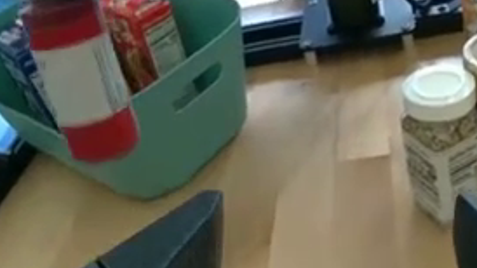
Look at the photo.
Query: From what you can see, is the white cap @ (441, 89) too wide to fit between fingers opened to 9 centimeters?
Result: No.
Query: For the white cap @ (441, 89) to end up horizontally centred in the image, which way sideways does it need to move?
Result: left
